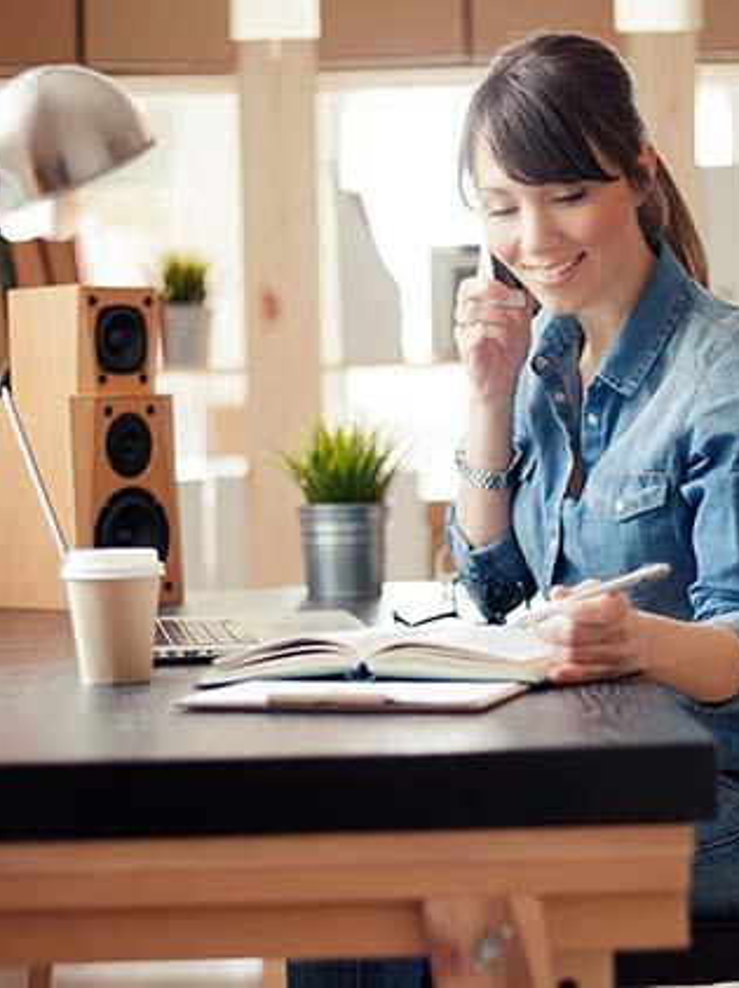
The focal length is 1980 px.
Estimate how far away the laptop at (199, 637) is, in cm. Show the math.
Edges: (154, 640), (258, 640)
Actual size: about 9.9 cm
Size in pixels = 258 - 154 = 104 px
Distance = focal length * actual size / size in pixels = 1980 * 9.9 / 104 = 188.5 cm
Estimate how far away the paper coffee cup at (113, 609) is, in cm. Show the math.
Edges: (112, 548), (112, 686)
Actual size: about 10.9 cm
Size in pixels = 686 - 548 = 138 px
Distance = focal length * actual size / size in pixels = 1980 * 10.9 / 138 = 156.4 cm
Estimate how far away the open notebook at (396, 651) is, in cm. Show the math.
Edges: (218, 658), (553, 656)
Actual size: about 26.0 cm
Size in pixels = sqrt((553 - 218)^2 + (658 - 656)^2) = 335 px
Distance = focal length * actual size / size in pixels = 1980 * 26.0 / 335 = 153.7 cm
